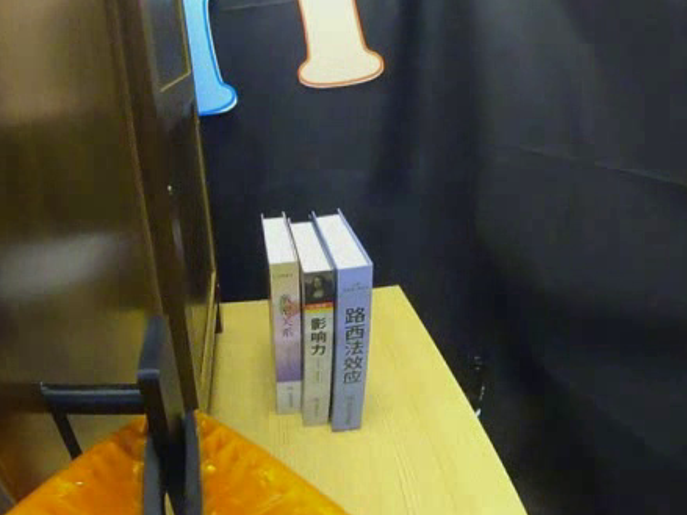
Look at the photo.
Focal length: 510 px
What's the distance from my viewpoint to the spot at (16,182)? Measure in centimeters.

Depth: 13.3 cm.

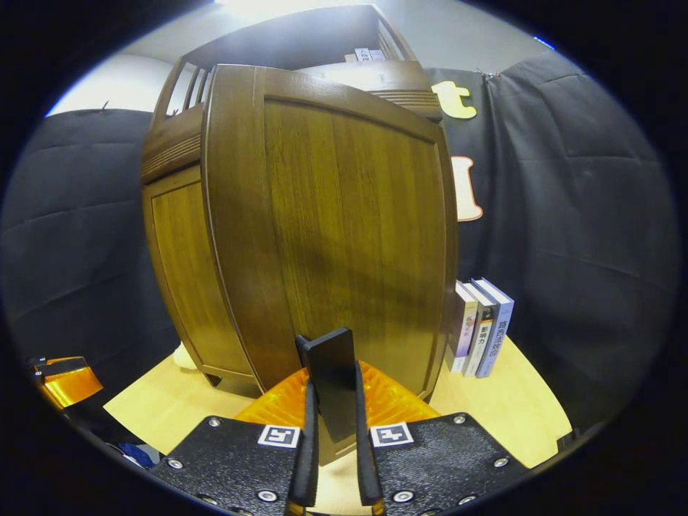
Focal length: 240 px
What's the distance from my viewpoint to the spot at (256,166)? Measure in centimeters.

Depth: 10.9 cm.

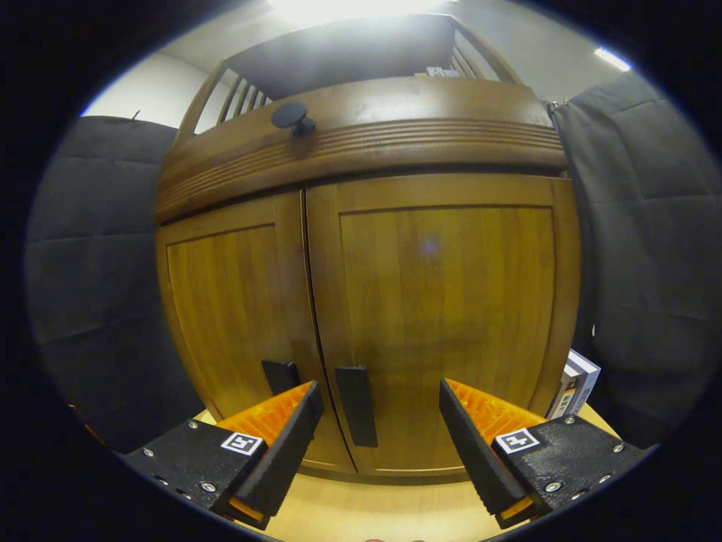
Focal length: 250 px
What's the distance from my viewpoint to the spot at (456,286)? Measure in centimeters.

Depth: 20.0 cm.

